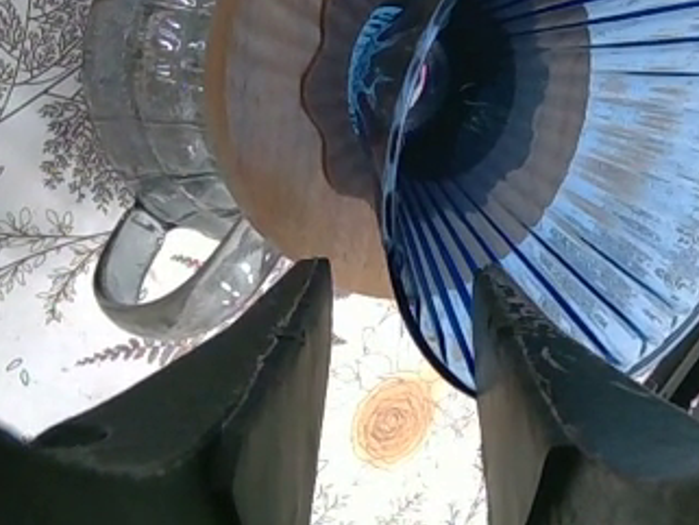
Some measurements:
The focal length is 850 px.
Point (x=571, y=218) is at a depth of 184 millimetres.
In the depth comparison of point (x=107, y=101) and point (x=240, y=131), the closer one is point (x=240, y=131).
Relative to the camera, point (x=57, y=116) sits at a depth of 252 millimetres.
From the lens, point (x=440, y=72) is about 185 millimetres away.
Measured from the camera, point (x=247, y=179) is 169 millimetres away.
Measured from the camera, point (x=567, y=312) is 178 millimetres away.
